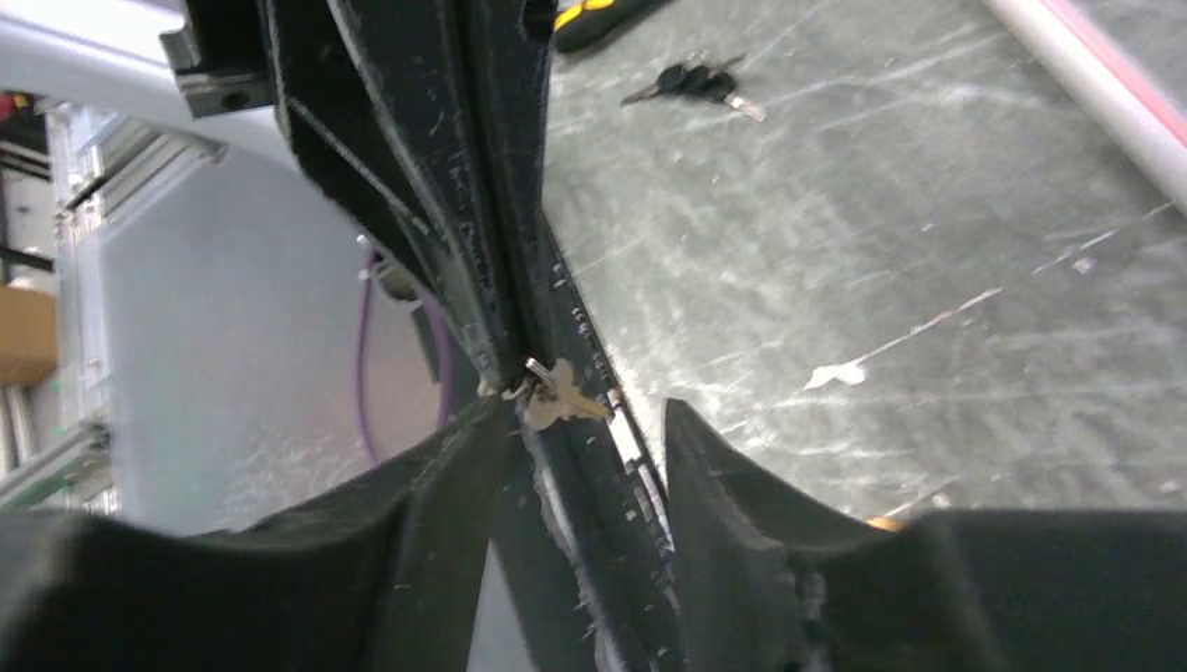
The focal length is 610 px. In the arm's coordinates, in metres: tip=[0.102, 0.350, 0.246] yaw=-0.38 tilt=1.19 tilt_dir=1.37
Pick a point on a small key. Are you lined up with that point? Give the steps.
Small key: pixel (557, 395)
Where the gripper would land if it went straight down: (765, 466)
Offset right in the picture ≈ -0.007 m
Offset up in the picture ≈ 0.005 m
Picture right, in the arm's axes = (cos(yaw), sin(yaw)) = (cos(-0.38), sin(-0.38)) = (0.929, -0.371)
Picture up, in the arm's axes = (-sin(yaw), cos(yaw)) = (0.371, 0.929)
Move = offset right * picture right + offset up * picture up = -0.007 * (0.929, -0.371) + 0.005 * (0.371, 0.929) = (-0.005, 0.007) m
Target = tip + move = (0.102, 0.350) + (-0.005, 0.007) = (0.097, 0.357) m
Length of the move = sqrt((-0.005)^2 + 0.007^2) = 0.009 m
Lined up (within 0.02 m)? 0.009 < 0.02, so yes
